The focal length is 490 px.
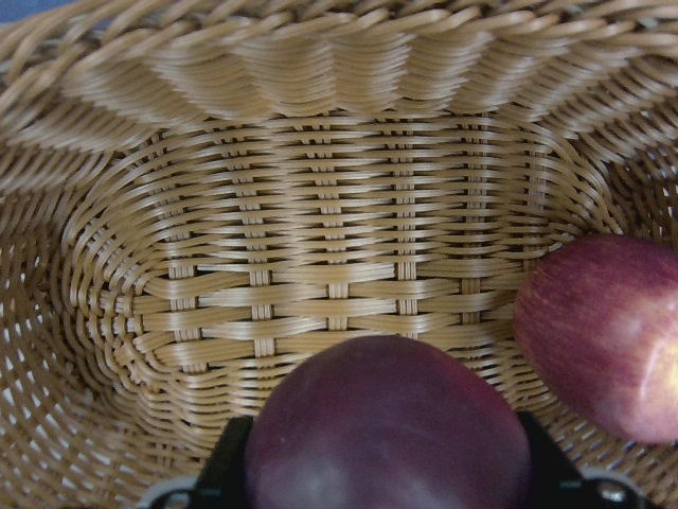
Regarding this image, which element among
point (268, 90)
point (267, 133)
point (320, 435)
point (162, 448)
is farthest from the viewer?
point (162, 448)

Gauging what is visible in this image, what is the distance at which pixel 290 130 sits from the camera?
0.20 meters

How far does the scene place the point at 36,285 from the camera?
20.2cm

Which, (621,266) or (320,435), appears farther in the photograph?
(621,266)

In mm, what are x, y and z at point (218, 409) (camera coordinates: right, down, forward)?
(-57, 72, 230)

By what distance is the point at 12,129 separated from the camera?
14.3 centimetres

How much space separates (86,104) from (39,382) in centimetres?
12.4

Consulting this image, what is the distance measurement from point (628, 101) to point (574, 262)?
0.06 metres

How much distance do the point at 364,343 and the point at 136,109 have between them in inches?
4.40

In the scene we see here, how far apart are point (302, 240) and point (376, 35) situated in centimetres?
9.5

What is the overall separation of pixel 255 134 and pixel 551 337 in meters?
0.14

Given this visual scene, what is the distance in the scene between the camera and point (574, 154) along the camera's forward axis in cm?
21.7

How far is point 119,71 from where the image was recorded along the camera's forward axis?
0.467 feet

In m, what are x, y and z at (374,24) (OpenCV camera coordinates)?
(0.009, -0.065, 0.137)

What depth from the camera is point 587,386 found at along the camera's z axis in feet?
0.59

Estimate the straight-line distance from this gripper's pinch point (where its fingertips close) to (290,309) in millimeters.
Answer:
76

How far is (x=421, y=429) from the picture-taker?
0.12m

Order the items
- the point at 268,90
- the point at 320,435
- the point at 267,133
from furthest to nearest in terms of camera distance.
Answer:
1. the point at 267,133
2. the point at 268,90
3. the point at 320,435

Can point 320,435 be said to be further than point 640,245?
No

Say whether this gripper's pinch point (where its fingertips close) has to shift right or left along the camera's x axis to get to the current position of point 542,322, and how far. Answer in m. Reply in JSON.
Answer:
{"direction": "right", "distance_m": 0.068}

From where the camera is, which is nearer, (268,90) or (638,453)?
(268,90)

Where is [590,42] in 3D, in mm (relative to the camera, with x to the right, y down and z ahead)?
(77, -66, 151)

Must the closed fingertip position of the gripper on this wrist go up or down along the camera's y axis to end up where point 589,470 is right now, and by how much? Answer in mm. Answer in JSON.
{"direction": "down", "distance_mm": 20}

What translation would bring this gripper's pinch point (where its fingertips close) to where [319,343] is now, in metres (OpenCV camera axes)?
(-0.022, -0.018, 0.065)

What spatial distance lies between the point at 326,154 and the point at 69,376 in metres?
0.15

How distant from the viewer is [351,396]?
0.12 meters

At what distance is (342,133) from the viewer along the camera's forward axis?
0.657 ft
